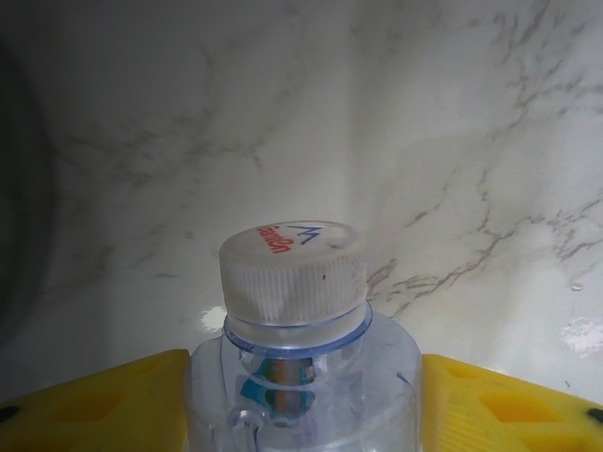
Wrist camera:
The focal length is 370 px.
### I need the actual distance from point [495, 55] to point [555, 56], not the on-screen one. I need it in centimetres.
~1.9 cm

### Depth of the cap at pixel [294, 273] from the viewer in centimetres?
~7.6 cm

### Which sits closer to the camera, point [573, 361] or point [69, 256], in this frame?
Point [573, 361]

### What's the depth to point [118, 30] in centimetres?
~16.7 cm

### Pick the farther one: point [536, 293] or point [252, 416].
Point [536, 293]

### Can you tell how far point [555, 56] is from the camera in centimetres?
~12.3 cm

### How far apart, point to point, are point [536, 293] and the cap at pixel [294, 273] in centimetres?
~10.2 cm

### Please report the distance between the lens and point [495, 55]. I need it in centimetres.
~12.8 cm

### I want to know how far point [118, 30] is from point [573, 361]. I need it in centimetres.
~22.8 cm

